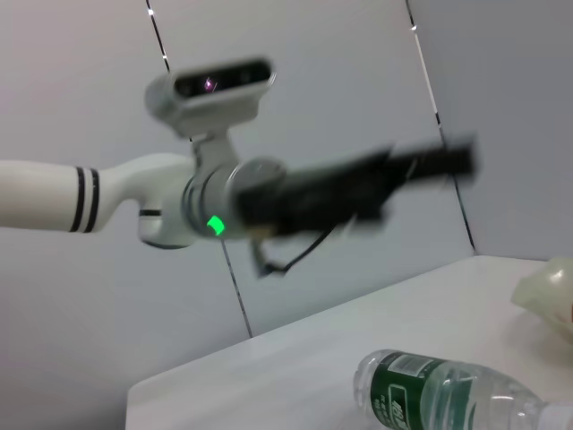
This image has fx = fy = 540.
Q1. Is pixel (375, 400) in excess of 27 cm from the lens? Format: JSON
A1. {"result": true}

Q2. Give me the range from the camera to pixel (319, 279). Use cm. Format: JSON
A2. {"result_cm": 88}

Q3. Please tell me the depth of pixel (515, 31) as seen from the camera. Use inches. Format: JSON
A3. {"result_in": 27}

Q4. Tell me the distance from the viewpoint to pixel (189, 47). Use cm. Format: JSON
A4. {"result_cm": 82}

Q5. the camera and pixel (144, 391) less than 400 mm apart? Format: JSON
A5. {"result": false}

